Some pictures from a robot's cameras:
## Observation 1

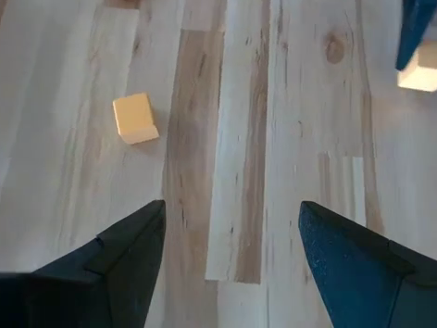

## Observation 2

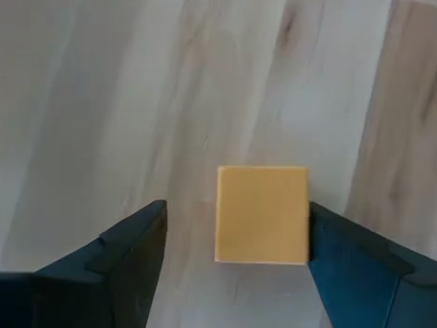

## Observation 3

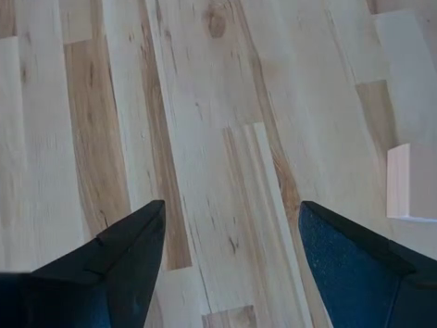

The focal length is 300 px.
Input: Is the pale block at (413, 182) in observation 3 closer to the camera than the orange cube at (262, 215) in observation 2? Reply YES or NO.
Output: NO
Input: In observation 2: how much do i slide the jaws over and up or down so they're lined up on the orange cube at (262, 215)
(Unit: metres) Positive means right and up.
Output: +0.006, +0.007
